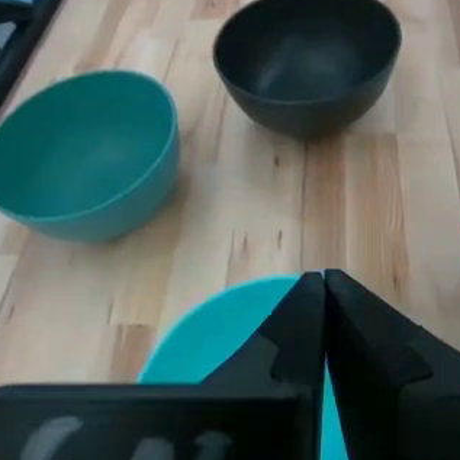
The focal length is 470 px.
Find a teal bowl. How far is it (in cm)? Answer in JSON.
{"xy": [79, 160], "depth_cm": 40.5}
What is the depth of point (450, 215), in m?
0.354
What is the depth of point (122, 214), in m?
0.328
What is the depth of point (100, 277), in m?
0.360
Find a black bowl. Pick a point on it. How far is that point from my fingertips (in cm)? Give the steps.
Where the fingertips would meet: at (319, 292), depth ≈ 11.0 cm
Black bowl: at (308, 44), depth ≈ 43.0 cm
Ahead = object depth - fingertip depth = 43.0 - 11.0 = 32.0 cm
Right of the fingertips ≈ 2.0 cm
Down from the fingertips ≈ -17.1 cm
Straight-line distance = √(ahead² + right² + down²) = √(32.0² + 2.0² + (-17.1)²) = 36.3 cm
